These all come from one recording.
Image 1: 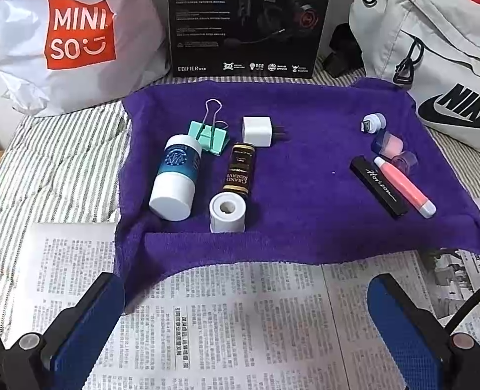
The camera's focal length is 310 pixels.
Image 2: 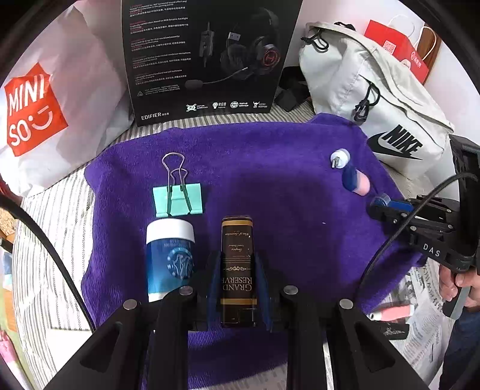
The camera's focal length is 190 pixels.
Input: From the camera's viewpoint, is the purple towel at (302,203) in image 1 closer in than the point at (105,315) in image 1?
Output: no
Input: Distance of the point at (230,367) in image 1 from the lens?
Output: Roughly 19.5 centimeters from the viewpoint.
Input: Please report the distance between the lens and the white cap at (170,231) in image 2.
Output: I'd estimate 11.5 centimeters.
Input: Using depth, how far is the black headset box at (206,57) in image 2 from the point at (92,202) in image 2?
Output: I get 21.3 centimeters.
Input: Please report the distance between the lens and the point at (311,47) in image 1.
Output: Somewhere near 39.5 centimeters.
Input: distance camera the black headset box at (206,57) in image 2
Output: Estimated at 16.4 centimeters.
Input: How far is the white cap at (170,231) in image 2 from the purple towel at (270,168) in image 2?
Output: That's roughly 12.9 centimeters.
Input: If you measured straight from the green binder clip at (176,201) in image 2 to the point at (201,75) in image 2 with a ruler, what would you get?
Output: Approximately 16.5 centimeters.
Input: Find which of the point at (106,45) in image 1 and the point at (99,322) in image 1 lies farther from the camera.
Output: The farther one is the point at (106,45) in image 1.
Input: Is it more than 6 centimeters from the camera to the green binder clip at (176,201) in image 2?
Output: yes
